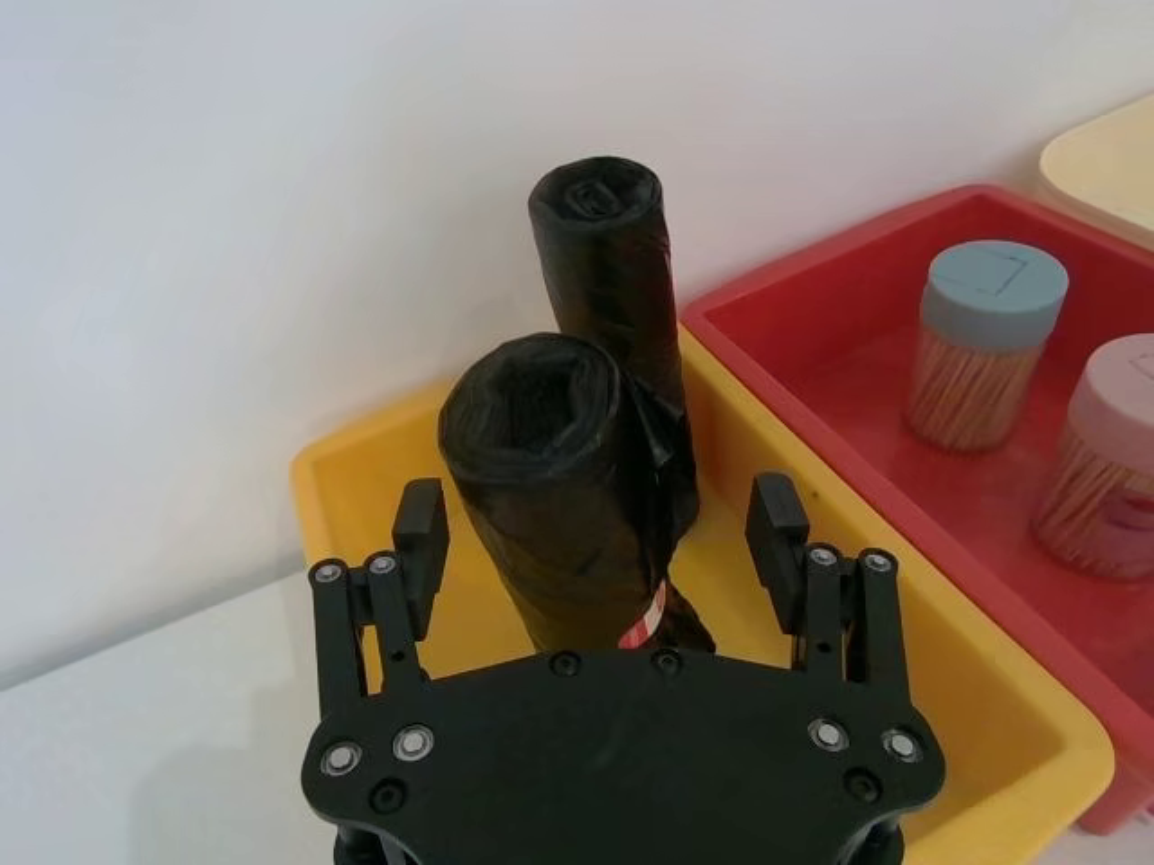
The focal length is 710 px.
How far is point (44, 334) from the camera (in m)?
0.244
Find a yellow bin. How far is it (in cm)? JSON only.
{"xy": [1028, 752], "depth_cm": 18.4}
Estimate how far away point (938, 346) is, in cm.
29.6
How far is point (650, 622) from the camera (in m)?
0.191
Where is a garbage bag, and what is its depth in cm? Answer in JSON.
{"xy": [547, 440], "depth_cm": 14.8}
